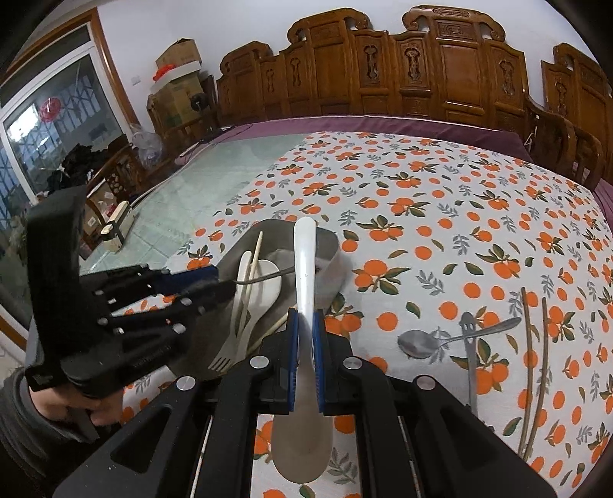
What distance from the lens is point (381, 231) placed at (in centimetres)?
30.4

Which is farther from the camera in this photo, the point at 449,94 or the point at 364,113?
the point at 364,113

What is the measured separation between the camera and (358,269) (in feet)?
0.90

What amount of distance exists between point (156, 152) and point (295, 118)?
1.14m

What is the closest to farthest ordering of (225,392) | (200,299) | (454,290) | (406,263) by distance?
(225,392) < (200,299) < (454,290) < (406,263)

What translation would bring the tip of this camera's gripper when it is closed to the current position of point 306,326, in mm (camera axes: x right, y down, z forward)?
(-1, 0, -5)

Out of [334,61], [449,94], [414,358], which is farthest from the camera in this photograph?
[334,61]

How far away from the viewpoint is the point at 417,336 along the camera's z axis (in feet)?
0.66

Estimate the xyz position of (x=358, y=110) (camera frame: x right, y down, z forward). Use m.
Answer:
(0.290, -0.798, 1.074)

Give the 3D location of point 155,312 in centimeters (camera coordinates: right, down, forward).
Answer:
(-9.3, 3.4, 12.3)

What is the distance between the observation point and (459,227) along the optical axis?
273mm

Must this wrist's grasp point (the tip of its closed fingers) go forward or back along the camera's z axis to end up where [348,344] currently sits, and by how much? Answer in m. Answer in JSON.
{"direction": "back", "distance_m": 0.036}

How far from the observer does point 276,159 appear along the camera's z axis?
56.9 cm

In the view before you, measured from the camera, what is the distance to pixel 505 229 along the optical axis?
24.7 cm

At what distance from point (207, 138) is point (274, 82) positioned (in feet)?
2.16

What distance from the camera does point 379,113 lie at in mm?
1019

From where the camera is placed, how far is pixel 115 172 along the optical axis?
0.89m

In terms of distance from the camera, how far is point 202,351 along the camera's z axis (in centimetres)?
23.5

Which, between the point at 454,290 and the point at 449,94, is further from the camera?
the point at 449,94

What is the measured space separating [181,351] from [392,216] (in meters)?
0.31

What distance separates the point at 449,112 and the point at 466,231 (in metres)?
0.97

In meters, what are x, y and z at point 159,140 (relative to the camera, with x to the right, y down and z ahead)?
(-1.173, -0.951, 1.460)

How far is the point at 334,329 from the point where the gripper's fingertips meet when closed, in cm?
11.1

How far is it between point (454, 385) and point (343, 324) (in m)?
0.13

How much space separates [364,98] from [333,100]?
0.611 ft

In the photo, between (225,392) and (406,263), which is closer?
(225,392)

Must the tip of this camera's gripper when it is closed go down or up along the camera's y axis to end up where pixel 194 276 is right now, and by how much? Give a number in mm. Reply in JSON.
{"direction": "up", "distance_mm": 21}
